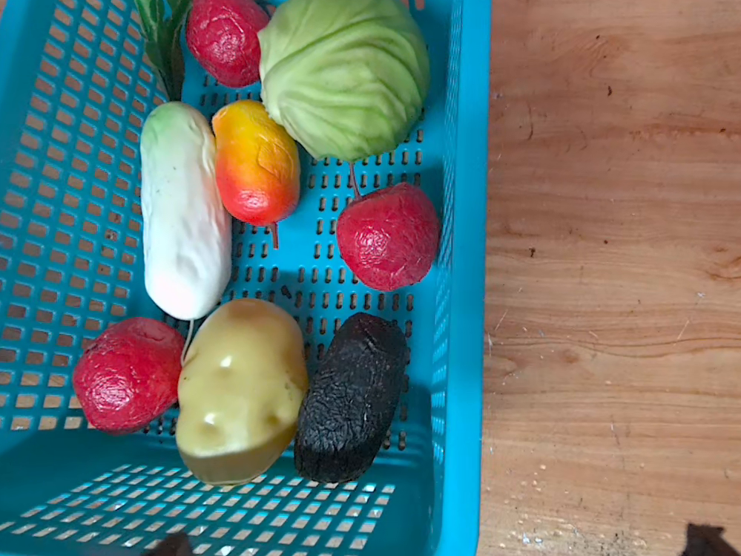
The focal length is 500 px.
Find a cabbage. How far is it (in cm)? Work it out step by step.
Position in the image: (346, 75)
Opposite edges: (288, 130), (402, 6)
Size in pixels = sqrt((402 - 288)^2 + (130 - 6)^2) = 168 px
True size ≈ 9.1 cm
Distance = focal length * true size / size in pixels = 500 * 9.1 / 168 = 27.1 cm
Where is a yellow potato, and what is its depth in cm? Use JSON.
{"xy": [242, 375], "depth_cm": 25.7}
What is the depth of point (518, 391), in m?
0.291
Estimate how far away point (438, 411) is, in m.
0.230
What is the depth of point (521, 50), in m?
0.344
